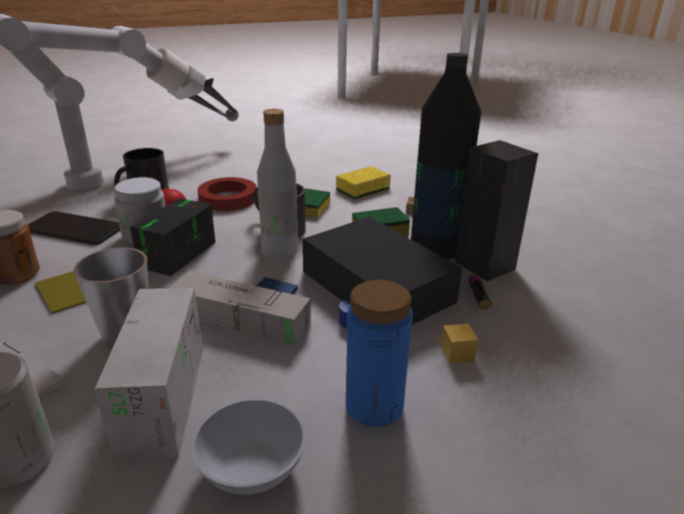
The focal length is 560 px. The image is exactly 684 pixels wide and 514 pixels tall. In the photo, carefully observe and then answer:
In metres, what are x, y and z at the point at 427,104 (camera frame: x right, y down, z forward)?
(0.125, -0.222, 0.811)

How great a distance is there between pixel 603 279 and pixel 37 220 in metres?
0.960

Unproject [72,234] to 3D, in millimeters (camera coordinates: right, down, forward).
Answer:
(-459, -38, 944)

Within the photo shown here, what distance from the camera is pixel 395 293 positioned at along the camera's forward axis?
1.780 ft

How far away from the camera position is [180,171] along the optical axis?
1.228 metres

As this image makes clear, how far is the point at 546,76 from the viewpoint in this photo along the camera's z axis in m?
2.155

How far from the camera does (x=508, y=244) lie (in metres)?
0.835

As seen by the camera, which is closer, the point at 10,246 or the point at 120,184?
the point at 10,246

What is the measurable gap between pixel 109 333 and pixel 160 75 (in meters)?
0.674

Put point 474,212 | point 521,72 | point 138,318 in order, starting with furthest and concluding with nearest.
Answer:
point 521,72 → point 474,212 → point 138,318

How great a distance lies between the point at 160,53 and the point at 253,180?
1.067 feet

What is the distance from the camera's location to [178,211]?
0.882 meters

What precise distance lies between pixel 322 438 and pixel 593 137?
1248 mm

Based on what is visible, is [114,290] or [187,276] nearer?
[114,290]

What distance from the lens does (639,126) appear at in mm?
1580

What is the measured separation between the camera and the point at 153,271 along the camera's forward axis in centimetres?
85.8

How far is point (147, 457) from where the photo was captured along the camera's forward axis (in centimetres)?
55.0
